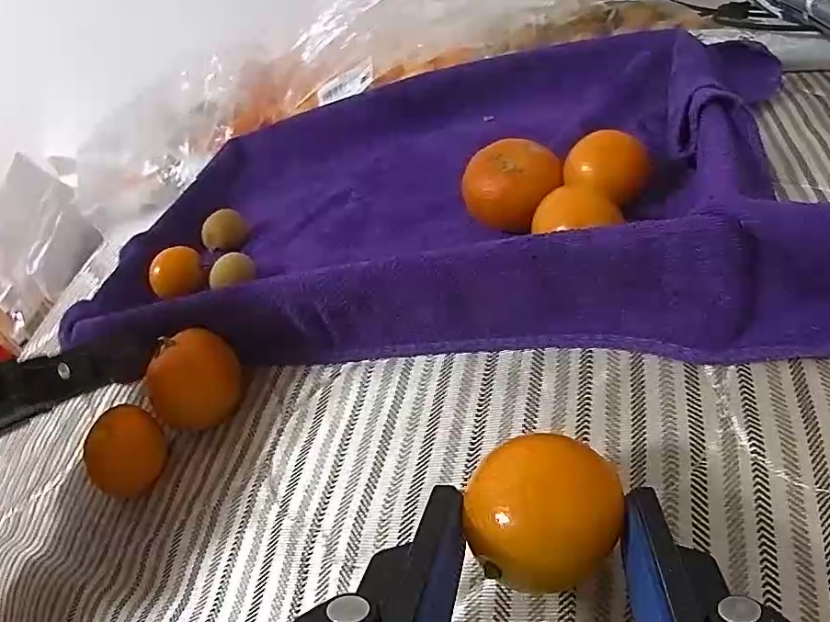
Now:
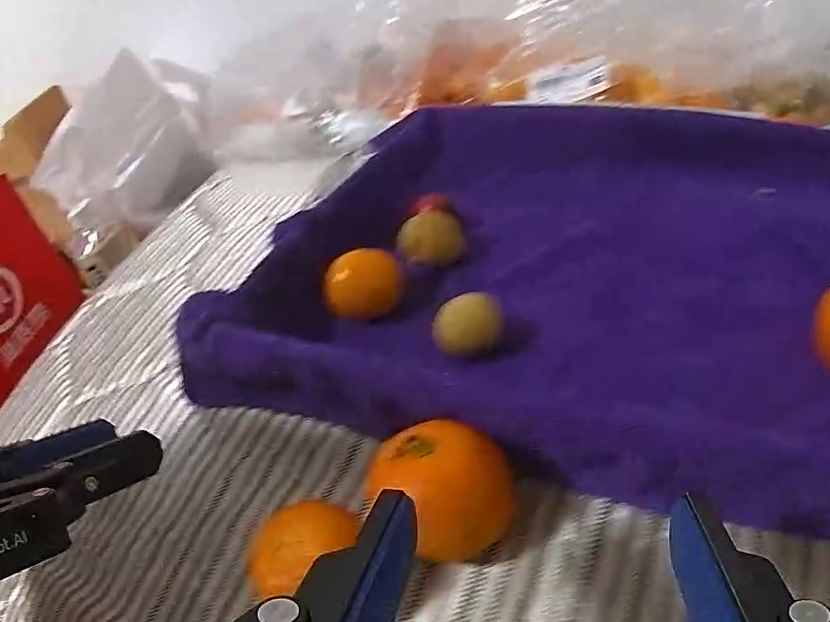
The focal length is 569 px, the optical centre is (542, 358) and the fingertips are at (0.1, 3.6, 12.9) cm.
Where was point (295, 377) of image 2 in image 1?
[122, 338]
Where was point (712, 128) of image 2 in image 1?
[443, 80]
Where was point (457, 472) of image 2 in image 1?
[195, 359]
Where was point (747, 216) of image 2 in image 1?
[466, 139]
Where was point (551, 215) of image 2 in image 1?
[317, 188]
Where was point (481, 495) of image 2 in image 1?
[215, 373]
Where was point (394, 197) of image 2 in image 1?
[208, 210]
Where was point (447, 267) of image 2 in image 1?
[238, 247]
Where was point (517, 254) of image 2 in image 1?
[288, 223]
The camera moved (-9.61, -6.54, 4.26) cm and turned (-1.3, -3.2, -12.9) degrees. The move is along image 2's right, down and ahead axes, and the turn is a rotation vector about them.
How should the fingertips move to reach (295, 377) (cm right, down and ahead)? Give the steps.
In image 1: (122, 338)
Lens distortion: too large to triangulate
Depth by eye ≈ 19.1 cm
Right of the camera ≈ -8.9 cm
Down from the camera ≈ 0.7 cm
Offset = (right, down, depth) - fingertips = (-8.9, 0.7, 19.1) - (0.1, 3.6, 12.9) = (-9.0, -2.9, 6.2) cm
Between the fingers? no
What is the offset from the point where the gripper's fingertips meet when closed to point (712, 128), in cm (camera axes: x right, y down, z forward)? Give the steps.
In image 1: (443, 80)
Lens distortion: too large to triangulate
Depth by eye ≈ 27.5 cm
Right of the camera ≈ 9.1 cm
Down from the camera ≈ -12.3 cm
Offset = (right, down, depth) - fingertips = (9.1, -12.3, 27.5) - (0.1, 3.6, 12.9) = (9.0, -15.9, 14.6) cm
Between the fingers? no
